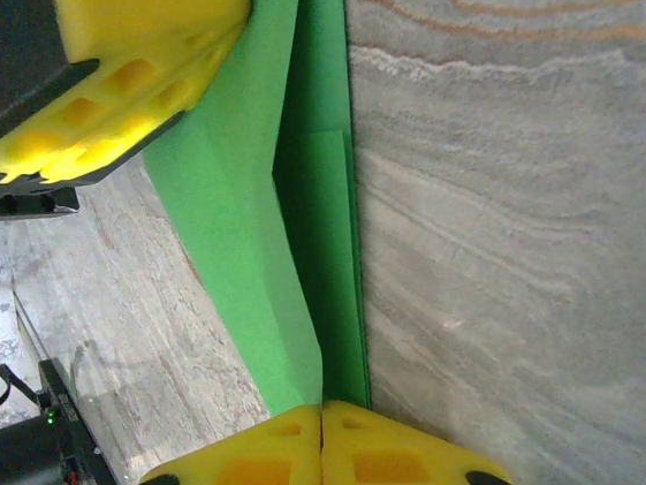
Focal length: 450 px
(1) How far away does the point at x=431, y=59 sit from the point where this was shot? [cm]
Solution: In this image, the depth of the point at x=431, y=59 is roughly 6.7 centimeters.
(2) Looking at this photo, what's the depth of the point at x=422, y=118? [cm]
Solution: In camera coordinates, the point at x=422, y=118 has a depth of 7.0 centimeters.
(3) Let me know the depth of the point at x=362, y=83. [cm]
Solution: The camera sees the point at x=362, y=83 at a depth of 7.8 centimeters.
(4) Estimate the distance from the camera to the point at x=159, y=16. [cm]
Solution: By my estimate, the point at x=159, y=16 is 8.1 centimeters from the camera.
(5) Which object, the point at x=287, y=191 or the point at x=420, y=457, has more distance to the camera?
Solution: Of the point at x=287, y=191 and the point at x=420, y=457, the one farther from the camera is the point at x=287, y=191.
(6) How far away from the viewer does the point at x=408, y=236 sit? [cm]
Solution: The camera sees the point at x=408, y=236 at a depth of 7.5 centimeters.
